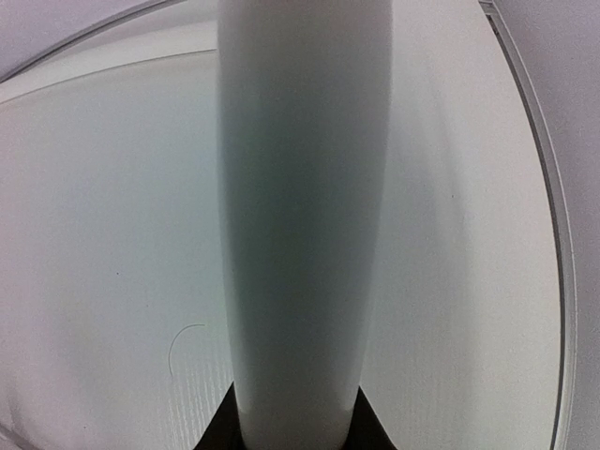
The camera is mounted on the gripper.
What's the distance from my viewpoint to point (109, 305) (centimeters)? 21.1 cm
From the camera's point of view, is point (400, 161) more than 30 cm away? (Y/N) N
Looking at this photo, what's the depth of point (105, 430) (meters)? 0.195 m
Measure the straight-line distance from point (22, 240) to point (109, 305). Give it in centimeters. 13.8 cm
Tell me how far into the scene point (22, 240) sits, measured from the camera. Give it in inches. 9.4 in
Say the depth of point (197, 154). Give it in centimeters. 21.8 cm
